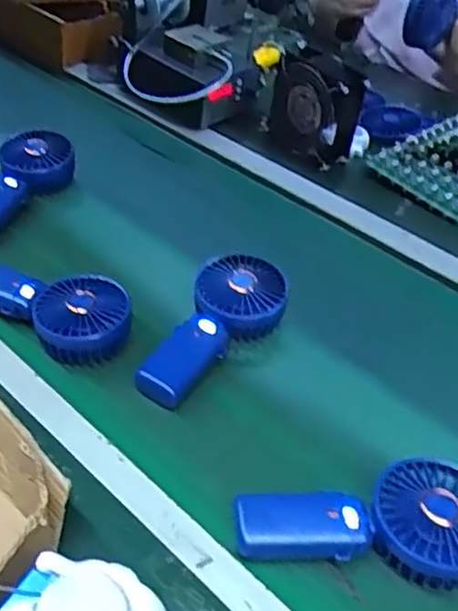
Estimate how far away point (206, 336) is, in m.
0.597
